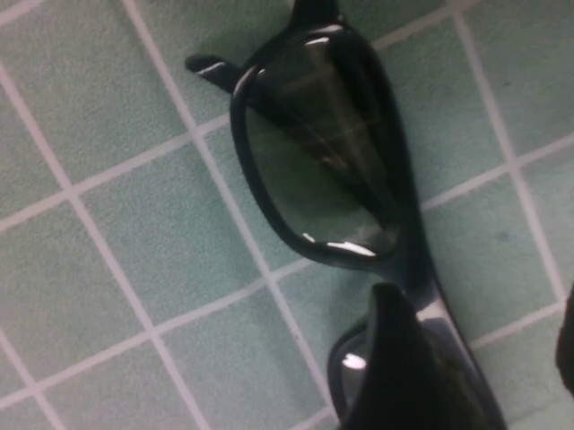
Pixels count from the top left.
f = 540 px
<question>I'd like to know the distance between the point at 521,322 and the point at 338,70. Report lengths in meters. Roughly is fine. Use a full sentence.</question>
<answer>The vector from the point at 521,322 to the point at 338,70 has a length of 0.10 m.</answer>
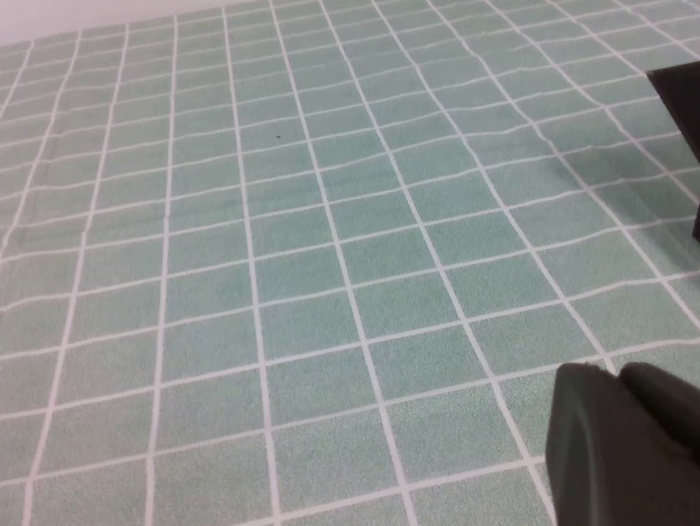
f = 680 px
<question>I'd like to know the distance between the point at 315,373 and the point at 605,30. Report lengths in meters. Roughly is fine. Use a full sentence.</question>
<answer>The vector from the point at 315,373 to the point at 605,30 has a length of 0.40 m.</answer>
